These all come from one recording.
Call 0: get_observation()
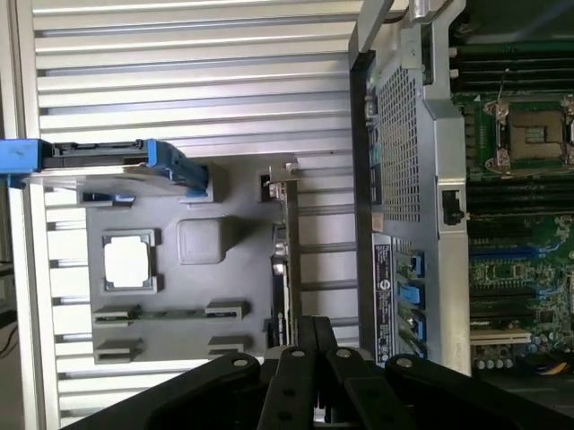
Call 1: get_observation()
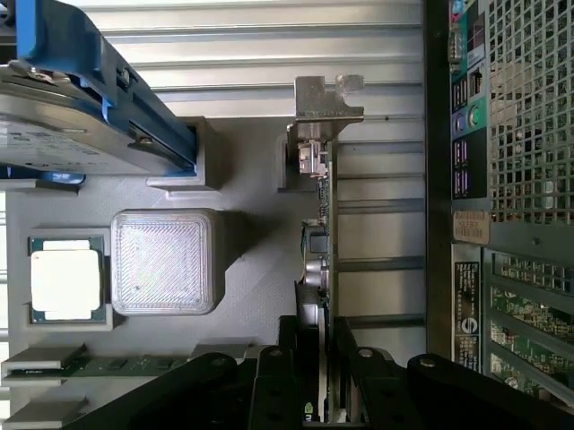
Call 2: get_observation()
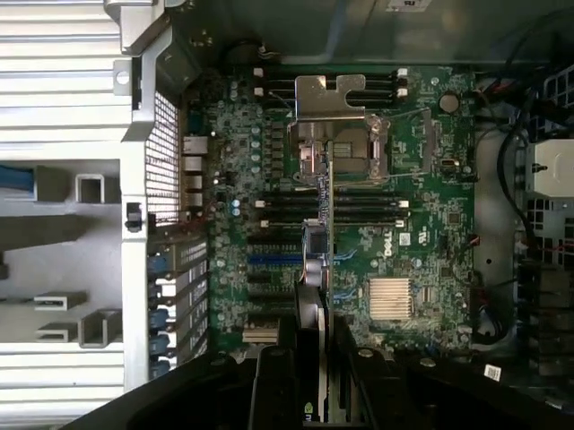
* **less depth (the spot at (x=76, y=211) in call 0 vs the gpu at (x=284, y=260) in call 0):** the gpu at (x=284, y=260) in call 0
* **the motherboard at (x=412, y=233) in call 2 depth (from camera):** 37.6 cm
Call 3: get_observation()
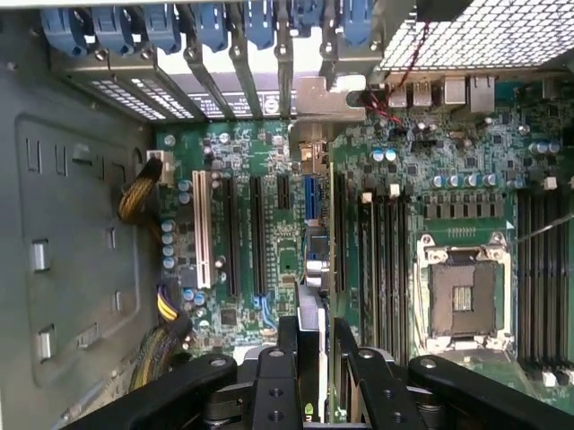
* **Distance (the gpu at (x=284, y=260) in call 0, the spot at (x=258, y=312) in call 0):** 10.0 cm
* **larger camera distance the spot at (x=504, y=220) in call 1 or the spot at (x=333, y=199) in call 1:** the spot at (x=504, y=220) in call 1
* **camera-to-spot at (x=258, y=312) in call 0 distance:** 36.4 cm
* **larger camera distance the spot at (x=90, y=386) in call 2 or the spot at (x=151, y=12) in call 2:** the spot at (x=90, y=386) in call 2
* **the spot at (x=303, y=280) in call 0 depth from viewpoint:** 37.0 cm
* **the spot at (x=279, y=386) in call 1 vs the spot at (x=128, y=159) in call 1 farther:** the spot at (x=128, y=159) in call 1
